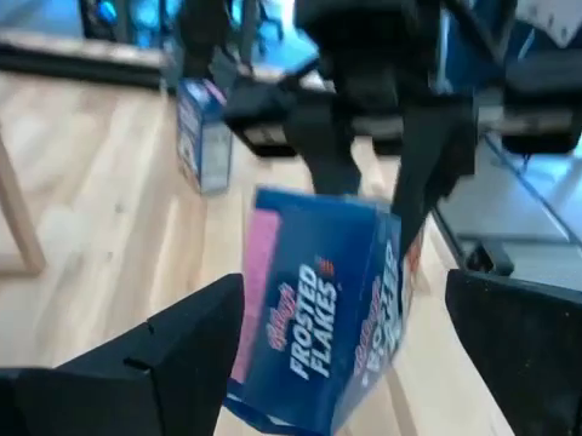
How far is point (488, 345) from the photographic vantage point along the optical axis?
0.084m

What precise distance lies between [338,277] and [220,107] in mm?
379

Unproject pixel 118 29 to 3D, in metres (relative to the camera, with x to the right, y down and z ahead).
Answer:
(-0.902, -0.986, 2.086)

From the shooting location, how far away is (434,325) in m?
0.413

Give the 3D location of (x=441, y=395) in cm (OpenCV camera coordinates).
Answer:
(13.9, 16.4, 35.3)

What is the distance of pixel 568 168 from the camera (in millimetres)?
2596

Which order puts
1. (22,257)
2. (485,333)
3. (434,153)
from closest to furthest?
(485,333)
(434,153)
(22,257)

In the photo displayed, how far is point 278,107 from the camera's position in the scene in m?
0.217

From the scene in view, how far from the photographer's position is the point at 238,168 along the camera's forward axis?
0.574 m

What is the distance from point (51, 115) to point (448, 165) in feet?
2.014

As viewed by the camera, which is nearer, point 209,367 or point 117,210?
point 209,367

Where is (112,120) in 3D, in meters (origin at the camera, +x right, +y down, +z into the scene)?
(-0.277, -0.151, 0.619)

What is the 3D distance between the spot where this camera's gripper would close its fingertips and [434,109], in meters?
0.105

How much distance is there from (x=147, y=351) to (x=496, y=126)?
185 mm

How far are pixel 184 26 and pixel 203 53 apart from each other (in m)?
0.060

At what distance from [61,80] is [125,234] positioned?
409 mm

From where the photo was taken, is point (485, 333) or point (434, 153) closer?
point (485, 333)

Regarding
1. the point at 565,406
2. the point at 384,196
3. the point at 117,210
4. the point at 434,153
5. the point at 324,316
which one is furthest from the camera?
the point at 384,196

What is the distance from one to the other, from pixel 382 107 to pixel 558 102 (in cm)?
7.8

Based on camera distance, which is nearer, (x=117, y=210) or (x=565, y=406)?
(x=565, y=406)

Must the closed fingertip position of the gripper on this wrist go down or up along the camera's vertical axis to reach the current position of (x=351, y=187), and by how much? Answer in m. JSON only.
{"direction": "up", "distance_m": 0.037}

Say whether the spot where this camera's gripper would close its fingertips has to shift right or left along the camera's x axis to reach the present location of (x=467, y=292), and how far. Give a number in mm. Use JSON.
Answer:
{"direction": "right", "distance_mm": 28}

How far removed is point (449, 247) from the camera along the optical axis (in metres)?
0.507

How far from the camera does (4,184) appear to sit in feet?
1.039

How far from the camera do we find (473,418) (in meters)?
0.341

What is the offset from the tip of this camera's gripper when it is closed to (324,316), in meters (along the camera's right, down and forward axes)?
(-0.005, 0.009, 0.008)

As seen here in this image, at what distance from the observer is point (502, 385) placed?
0.080 meters
